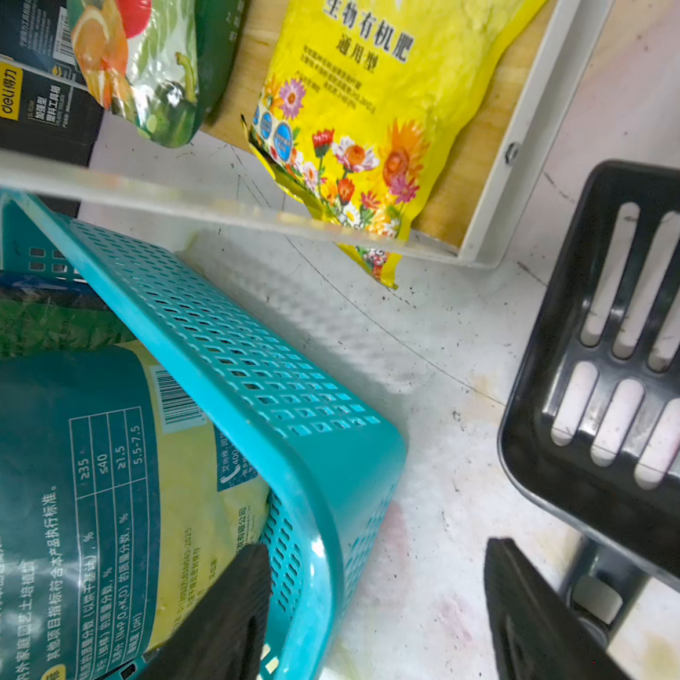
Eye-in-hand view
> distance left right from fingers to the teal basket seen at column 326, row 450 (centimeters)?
Left by 1.9 centimeters.
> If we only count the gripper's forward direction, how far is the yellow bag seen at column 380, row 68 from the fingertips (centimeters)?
10.1 centimeters.
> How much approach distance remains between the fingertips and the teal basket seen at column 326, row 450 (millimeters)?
54 millimeters.
